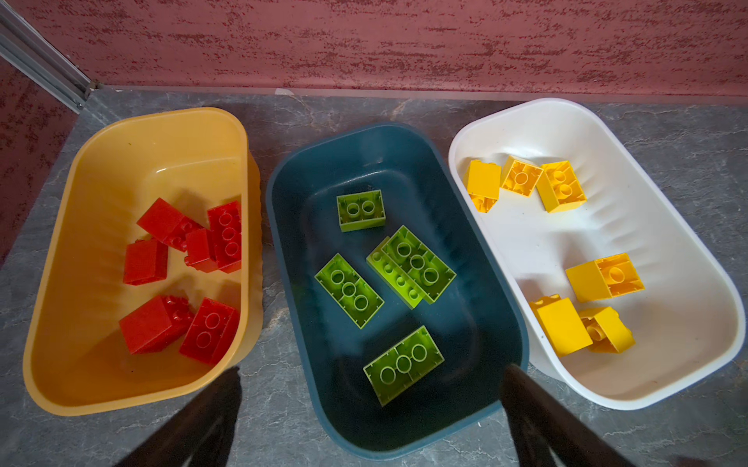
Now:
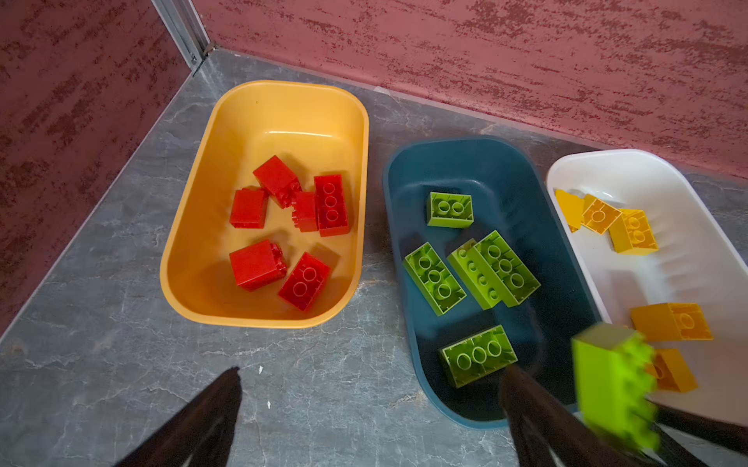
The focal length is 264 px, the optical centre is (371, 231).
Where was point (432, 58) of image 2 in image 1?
[321, 45]
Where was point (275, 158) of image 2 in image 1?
[159, 200]
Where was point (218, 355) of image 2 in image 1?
[134, 429]
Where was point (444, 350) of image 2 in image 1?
[365, 368]
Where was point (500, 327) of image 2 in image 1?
[423, 328]
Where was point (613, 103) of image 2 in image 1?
[523, 49]
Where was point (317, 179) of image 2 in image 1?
[210, 212]
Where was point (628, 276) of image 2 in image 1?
[563, 234]
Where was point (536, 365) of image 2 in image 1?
[471, 357]
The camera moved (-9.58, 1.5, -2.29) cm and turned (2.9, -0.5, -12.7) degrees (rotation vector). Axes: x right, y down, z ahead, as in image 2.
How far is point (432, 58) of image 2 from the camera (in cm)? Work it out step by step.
In image 1: (321, 45)
Lens distortion: small, but non-square pixels can throw off triangulation
Depth by eye ~ 36.4 cm
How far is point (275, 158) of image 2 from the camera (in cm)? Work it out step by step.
In image 1: (159, 200)
Lens distortion: small
Without the rotation = (159, 200) rotated by (-2.9, 0.5, 12.7) degrees = (175, 169)
Shift in x = 175 - 275 = -100 px
Pixels from centre = 175 - 371 = -196 px
Depth = (focal length * move right - pixels from centre * move ahead) / shift = (264 * (-9.58) - (-196) * (-2.29)) / (-100) = (-2529.12 - 448.84) / (-100) = -2977.96 / (-100) = 29.8 cm
